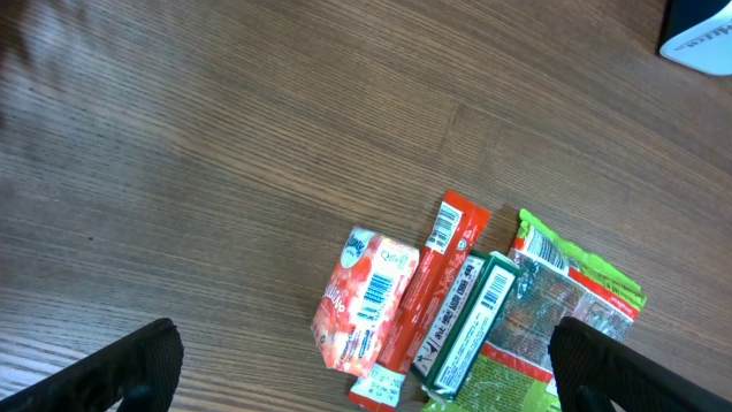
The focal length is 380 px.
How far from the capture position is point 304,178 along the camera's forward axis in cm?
23.1

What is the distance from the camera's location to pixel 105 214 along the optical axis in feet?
0.669

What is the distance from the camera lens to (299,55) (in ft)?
0.744

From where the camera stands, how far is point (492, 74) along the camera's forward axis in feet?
0.861

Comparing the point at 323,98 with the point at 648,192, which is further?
the point at 648,192

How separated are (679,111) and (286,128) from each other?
327mm

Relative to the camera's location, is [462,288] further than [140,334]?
Yes

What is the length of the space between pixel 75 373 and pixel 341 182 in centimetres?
18.2

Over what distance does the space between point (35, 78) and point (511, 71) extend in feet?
0.941

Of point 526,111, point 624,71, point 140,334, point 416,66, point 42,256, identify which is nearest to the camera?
point 140,334

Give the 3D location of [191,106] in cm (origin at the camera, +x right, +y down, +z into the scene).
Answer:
(-9.9, -5.7, 21.2)

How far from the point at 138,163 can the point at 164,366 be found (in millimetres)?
155

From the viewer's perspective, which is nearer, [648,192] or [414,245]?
[414,245]

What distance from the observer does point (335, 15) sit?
0.759 ft

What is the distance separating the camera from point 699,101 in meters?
0.318

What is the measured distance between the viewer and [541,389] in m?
0.271

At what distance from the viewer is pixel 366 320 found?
191mm

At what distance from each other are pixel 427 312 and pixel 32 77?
258 mm

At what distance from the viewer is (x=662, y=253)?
31.6 cm

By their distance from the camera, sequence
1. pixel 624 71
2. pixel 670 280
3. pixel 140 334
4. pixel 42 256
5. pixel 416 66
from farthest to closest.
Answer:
pixel 670 280, pixel 624 71, pixel 416 66, pixel 42 256, pixel 140 334

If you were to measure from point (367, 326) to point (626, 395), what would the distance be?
134 mm

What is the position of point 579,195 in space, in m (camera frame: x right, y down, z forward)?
(0.166, -0.009, 0.288)

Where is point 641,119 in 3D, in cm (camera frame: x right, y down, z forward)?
(22.5, -7.1, 30.1)
